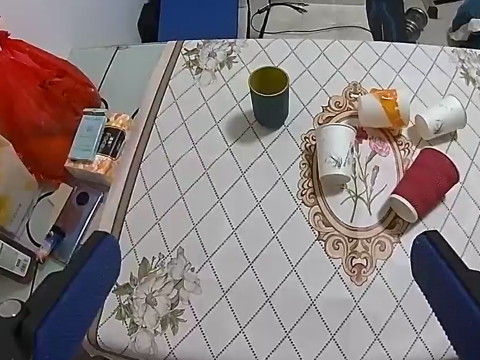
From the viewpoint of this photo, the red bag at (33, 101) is 55.1 cm away.
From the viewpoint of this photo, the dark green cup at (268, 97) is 58.0 cm away.
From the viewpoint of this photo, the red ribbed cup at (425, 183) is 50.3 cm away.
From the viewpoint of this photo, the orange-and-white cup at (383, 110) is 59.8 cm away.
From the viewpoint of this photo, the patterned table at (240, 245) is 53.7 cm away.
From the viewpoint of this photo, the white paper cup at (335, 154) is 55.7 cm away.
